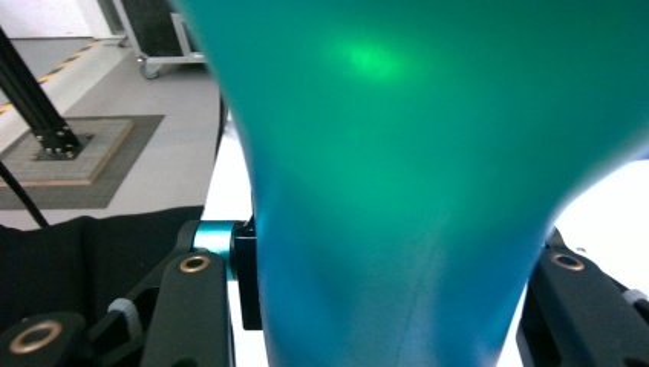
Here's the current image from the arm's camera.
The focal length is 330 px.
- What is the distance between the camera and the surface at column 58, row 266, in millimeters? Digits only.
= 272
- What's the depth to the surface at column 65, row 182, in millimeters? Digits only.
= 1203
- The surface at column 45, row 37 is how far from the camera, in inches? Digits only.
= 94.0
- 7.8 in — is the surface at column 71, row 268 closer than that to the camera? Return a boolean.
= False
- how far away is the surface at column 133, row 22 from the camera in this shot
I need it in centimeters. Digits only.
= 165.3
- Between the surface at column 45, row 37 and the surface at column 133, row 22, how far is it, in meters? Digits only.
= 1.315
